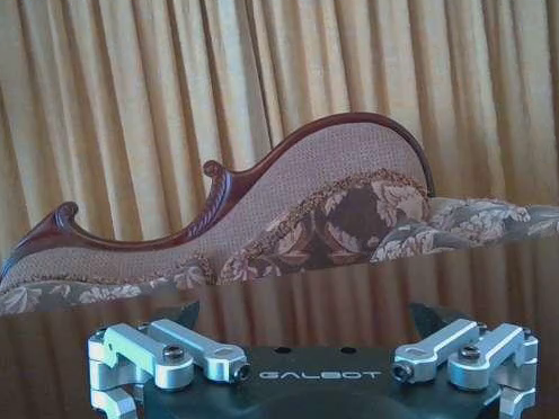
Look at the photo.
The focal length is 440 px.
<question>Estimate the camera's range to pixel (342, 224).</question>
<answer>53.4 in</answer>
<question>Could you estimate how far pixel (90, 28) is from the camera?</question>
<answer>80.9 in</answer>
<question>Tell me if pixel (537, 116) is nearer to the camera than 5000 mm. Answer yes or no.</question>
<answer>yes</answer>
